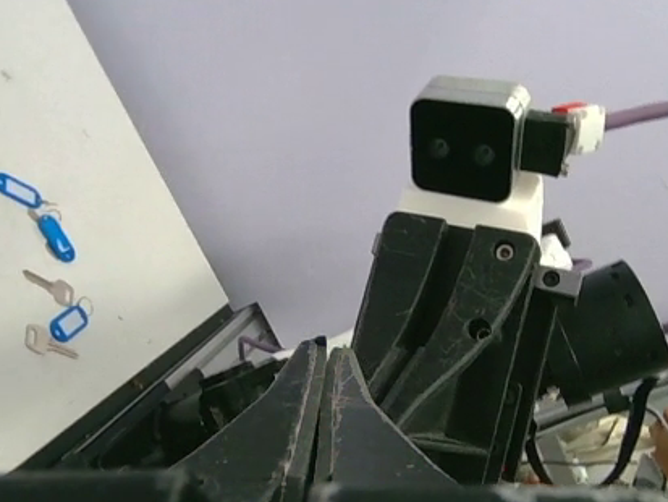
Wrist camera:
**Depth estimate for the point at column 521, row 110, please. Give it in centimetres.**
23.1cm.

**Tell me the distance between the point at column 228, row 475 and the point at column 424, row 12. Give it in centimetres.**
75.2cm.

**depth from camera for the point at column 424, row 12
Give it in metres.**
0.752m.

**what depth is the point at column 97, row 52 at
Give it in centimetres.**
84.7cm.

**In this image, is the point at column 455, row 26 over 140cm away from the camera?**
No.

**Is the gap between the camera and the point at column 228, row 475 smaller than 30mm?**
No.

